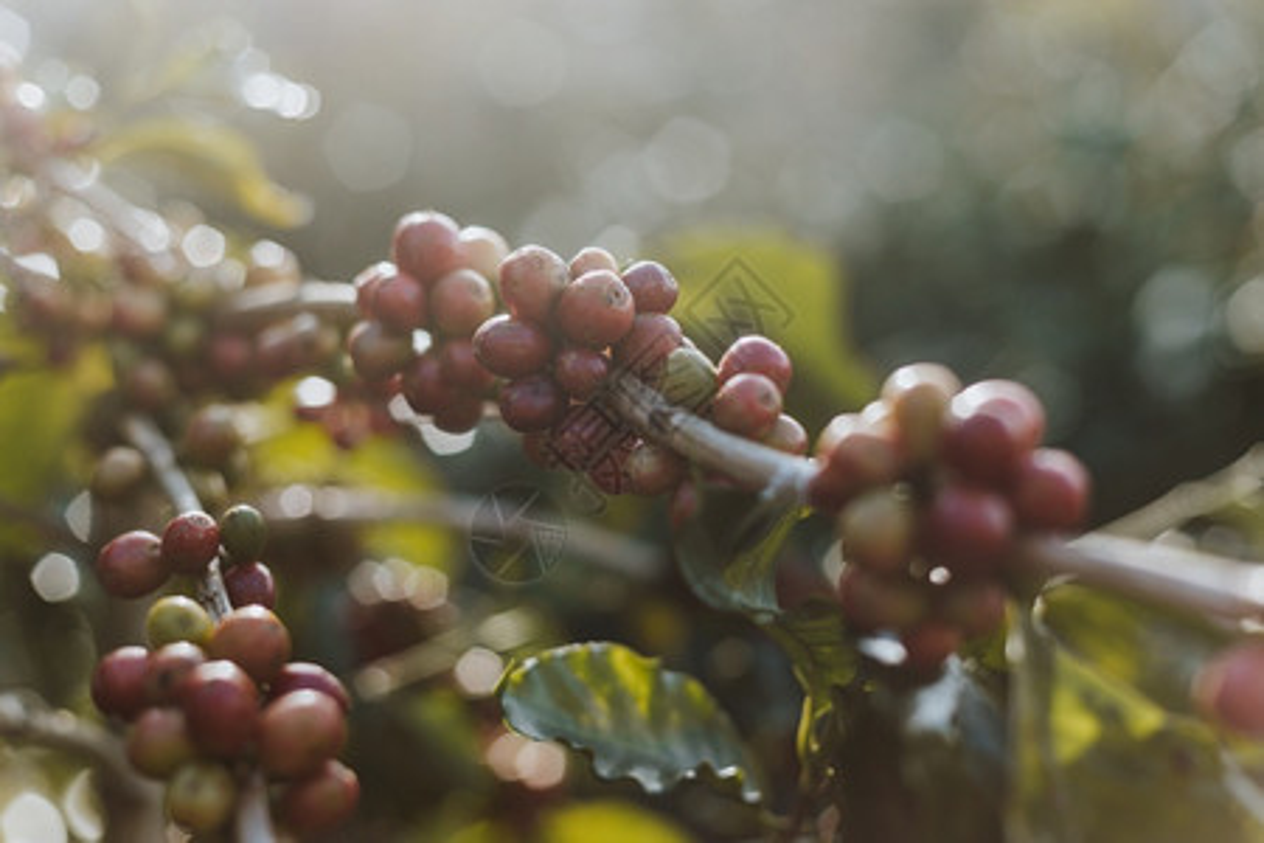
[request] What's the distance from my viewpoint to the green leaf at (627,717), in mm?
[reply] That's 415 millimeters.
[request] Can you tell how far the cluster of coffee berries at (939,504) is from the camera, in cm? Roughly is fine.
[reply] Around 31 centimeters.
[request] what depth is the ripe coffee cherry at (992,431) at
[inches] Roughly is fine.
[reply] 12 inches from the camera.
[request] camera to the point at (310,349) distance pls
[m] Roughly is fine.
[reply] I'd say 0.47 meters.
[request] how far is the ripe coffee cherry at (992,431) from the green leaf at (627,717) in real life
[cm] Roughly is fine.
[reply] That's roughly 13 centimeters.
